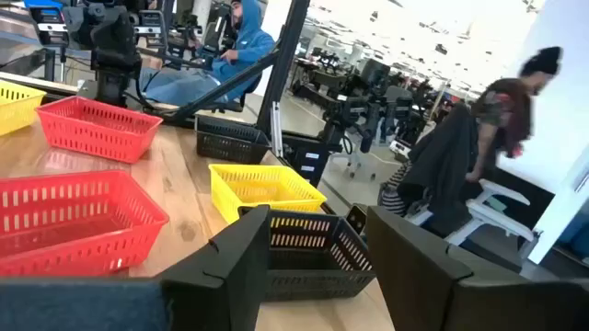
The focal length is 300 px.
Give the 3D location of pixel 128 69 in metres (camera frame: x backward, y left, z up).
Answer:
(-0.649, 0.369, 0.216)

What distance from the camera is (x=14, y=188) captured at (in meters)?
0.276

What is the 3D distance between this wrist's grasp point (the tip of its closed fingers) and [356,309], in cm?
29.0

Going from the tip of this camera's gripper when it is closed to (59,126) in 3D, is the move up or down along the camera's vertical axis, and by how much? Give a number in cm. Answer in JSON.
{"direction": "up", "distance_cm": 8.1}

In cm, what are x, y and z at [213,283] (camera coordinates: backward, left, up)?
(-5.5, 1.6, -2.2)

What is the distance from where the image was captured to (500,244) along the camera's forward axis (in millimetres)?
1435

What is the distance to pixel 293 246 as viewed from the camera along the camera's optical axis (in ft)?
1.340

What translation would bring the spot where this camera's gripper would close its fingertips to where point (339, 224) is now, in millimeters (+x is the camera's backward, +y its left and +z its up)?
(-315, -50, -62)

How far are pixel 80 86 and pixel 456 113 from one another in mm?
1517

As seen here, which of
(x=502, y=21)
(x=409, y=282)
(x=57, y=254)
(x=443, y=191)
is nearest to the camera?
(x=409, y=282)

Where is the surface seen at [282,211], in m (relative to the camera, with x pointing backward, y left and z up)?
(-0.380, 0.017, -0.055)

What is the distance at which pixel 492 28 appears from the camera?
3.085 metres

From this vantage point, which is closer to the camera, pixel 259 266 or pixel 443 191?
pixel 259 266

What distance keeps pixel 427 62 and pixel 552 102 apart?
4.698ft

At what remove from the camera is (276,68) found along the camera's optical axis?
775 mm

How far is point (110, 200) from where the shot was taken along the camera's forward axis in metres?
0.347

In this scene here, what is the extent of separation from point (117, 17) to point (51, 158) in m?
0.265

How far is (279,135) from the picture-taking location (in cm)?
76.7

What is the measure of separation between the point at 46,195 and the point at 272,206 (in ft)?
0.839

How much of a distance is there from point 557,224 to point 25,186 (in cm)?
290.8

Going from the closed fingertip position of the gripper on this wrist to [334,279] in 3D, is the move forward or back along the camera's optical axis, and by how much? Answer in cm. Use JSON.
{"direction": "forward", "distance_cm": 22.2}

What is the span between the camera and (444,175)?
1465 mm

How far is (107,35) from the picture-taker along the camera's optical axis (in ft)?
1.784

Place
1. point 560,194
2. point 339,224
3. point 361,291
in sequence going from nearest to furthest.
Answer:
point 361,291
point 339,224
point 560,194

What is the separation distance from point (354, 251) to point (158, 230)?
0.240m

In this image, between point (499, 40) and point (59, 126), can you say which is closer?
point (59, 126)

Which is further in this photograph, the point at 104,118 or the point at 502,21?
the point at 502,21
